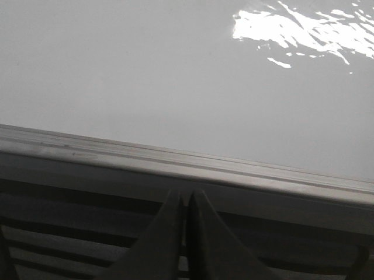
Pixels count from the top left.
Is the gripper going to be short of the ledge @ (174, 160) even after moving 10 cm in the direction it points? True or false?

False

